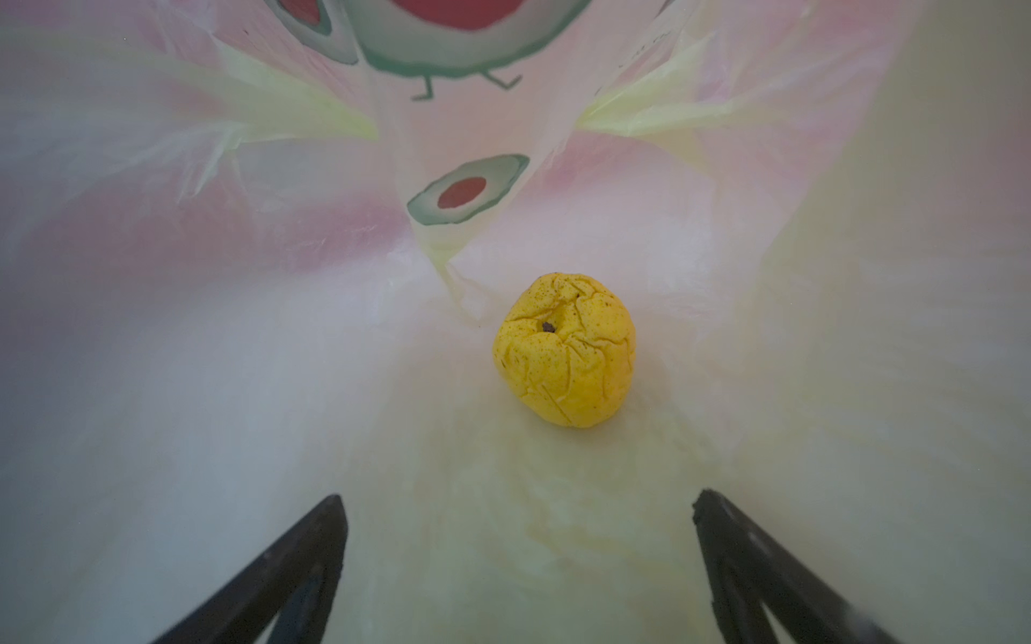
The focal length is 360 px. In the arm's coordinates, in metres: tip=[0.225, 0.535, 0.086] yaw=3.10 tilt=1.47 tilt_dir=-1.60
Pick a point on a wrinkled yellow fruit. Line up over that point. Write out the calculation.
Wrinkled yellow fruit: at (564, 343)
Going straight down, the gripper lands at: (537, 625)
Gap right in the image ≈ 0.020 m
Gap up in the image ≈ 0.082 m
Image right, in the arm's axes = (cos(yaw), sin(yaw)) = (cos(3.10), sin(3.10)) = (-0.999, 0.042)
Image up, in the arm's axes = (-sin(yaw), cos(yaw)) = (-0.042, -0.999)
Move = gap right × image right + gap up × image up = 0.020 × (-0.999, 0.042) + 0.082 × (-0.042, -0.999) = (-0.023, -0.081) m
Goal = tip + move = (0.225, 0.535) + (-0.023, -0.081) = (0.202, 0.454) m
Distance to move = √((-0.023)² + (-0.081)²) = 0.084 m
Lined up before moving (within 0.02 m)? 0.084 ≥ 0.02, so no
